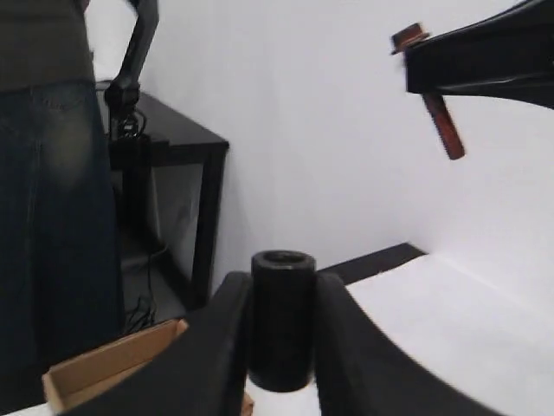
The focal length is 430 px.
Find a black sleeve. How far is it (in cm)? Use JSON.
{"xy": [282, 334], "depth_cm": 10.8}
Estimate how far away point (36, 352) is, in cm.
102.7
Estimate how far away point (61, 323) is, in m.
1.078
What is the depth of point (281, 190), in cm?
123.9
